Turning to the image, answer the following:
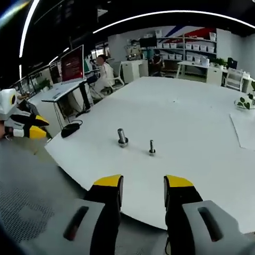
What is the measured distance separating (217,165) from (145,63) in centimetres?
447.7

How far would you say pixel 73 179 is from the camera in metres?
0.295

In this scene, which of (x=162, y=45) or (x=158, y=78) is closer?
(x=158, y=78)

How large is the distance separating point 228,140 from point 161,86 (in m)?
0.629

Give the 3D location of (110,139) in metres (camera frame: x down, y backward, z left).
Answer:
(0.045, -0.419, 0.064)

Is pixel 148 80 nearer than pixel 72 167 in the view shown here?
No

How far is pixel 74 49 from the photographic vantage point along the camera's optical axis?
0.609m

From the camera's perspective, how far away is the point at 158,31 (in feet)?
10.841

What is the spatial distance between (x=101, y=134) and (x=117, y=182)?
1.227ft

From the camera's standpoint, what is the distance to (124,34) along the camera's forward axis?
3.847 metres

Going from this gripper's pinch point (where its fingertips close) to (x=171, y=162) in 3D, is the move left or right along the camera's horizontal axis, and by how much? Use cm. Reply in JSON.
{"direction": "right", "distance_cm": 10.2}

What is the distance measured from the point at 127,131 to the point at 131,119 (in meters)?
0.085

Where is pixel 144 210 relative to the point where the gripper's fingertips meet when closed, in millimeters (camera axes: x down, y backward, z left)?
(137, -75, -12)

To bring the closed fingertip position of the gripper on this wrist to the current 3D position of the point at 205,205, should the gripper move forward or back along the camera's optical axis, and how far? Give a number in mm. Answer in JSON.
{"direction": "back", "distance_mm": 81}

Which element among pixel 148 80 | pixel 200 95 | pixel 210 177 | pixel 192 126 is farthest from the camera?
pixel 148 80

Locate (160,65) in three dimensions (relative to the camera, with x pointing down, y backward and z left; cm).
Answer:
(-261.7, -402.1, -132.8)

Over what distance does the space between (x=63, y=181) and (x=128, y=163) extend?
0.231 meters

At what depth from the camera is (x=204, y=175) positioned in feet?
0.744

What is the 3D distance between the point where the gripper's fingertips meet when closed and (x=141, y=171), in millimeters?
178

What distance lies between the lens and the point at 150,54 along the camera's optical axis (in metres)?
3.978

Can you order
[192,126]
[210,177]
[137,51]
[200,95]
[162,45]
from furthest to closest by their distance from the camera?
[137,51] > [162,45] > [200,95] > [192,126] > [210,177]

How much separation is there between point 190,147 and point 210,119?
0.706 ft

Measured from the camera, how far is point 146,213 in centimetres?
19.5

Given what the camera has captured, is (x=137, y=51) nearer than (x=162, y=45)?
No

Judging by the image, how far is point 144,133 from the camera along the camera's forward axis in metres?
0.412

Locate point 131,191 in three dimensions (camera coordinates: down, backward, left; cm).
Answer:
(16.2, -24.8, -0.6)

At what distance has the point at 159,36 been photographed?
3435mm
